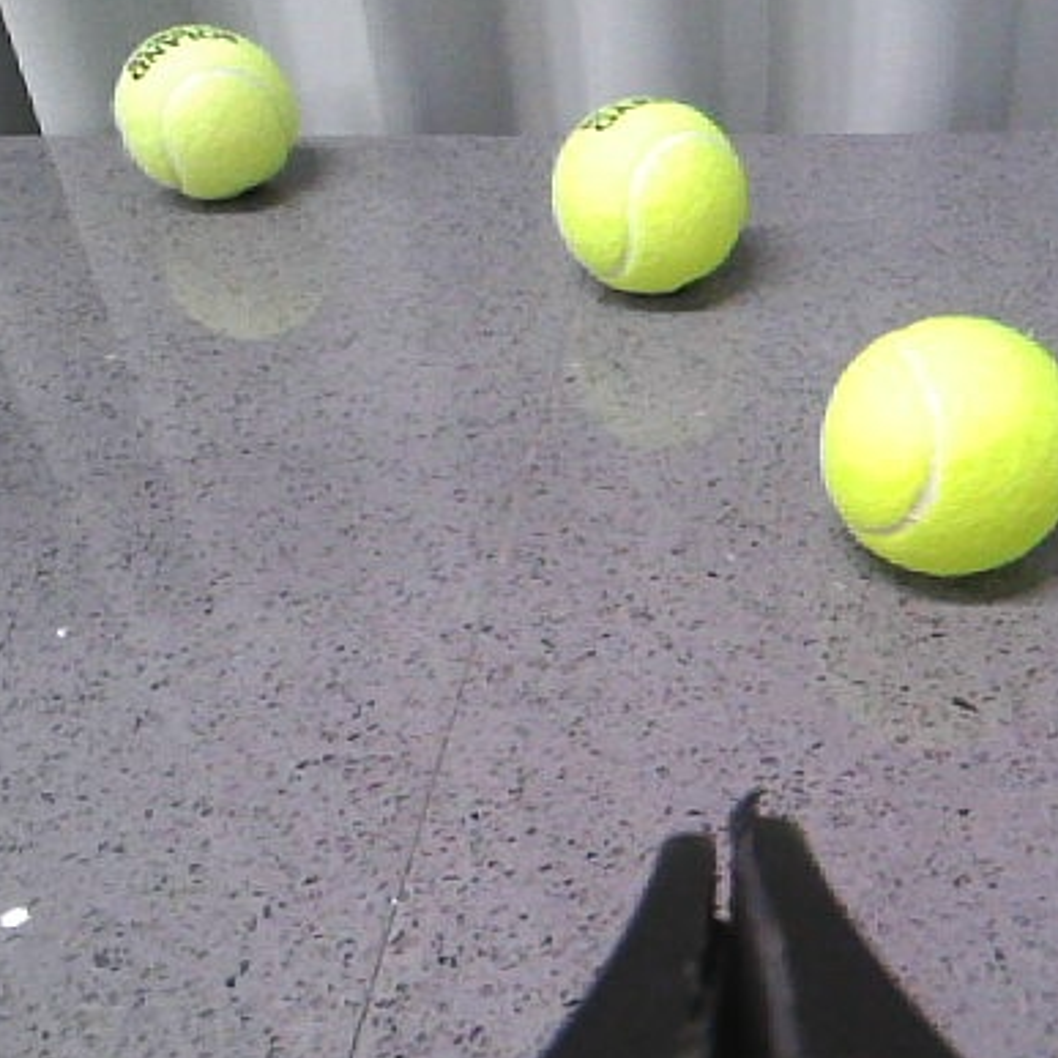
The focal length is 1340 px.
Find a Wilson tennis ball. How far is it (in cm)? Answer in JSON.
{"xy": [203, 97], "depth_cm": 51.9}
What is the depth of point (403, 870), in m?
0.288
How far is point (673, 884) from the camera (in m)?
0.101
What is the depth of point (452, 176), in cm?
58.0
